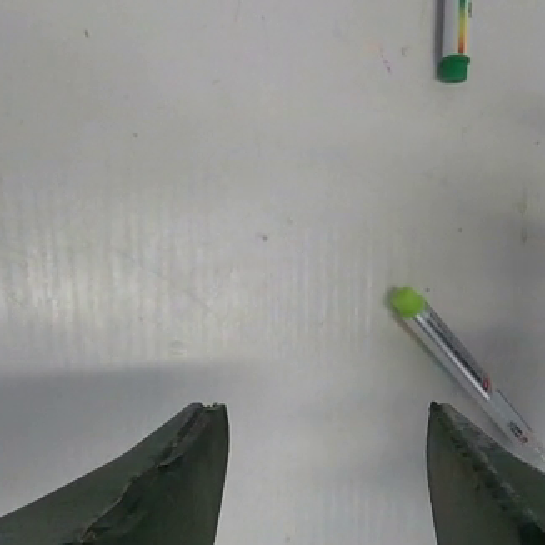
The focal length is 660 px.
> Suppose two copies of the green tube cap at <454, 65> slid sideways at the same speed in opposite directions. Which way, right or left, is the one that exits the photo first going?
right
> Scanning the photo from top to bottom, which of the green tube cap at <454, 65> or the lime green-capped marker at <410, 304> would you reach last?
the lime green-capped marker
